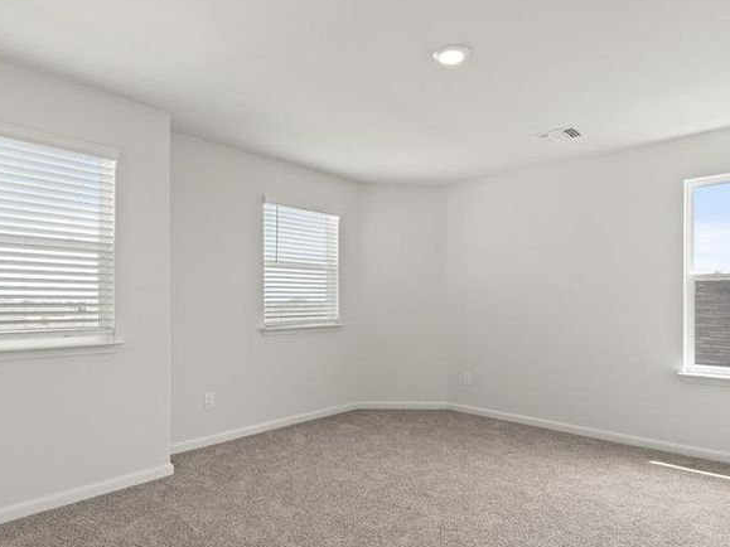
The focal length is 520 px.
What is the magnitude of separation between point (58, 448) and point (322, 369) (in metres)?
2.59

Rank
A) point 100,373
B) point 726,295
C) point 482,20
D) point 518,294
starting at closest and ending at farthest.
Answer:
point 482,20
point 100,373
point 726,295
point 518,294

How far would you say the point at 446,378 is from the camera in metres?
5.57

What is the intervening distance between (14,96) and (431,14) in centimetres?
226

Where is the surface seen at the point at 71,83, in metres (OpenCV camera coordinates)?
(-1.71, -1.09, 3.16)

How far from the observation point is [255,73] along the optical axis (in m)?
3.02

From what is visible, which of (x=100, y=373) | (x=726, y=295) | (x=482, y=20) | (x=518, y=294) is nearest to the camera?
(x=482, y=20)

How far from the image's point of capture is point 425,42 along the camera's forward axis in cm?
263

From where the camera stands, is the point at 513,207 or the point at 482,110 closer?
the point at 482,110

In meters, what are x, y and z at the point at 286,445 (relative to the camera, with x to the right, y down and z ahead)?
(-0.63, 1.40, 4.14)

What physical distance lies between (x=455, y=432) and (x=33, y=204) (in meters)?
3.57

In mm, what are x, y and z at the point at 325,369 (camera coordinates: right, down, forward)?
(-390, 991, 5227)

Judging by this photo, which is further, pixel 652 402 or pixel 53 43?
pixel 652 402

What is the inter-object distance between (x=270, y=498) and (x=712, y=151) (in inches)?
156

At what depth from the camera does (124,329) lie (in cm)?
333

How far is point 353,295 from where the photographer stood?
5580mm

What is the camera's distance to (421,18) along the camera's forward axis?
7.94ft

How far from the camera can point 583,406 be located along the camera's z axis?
4.44 meters

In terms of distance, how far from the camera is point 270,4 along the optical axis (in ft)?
7.66

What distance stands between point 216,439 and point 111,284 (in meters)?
1.62

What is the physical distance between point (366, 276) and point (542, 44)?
3.35 m

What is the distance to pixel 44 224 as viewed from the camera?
3.04 metres

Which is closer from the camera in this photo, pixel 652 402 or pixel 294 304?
pixel 652 402
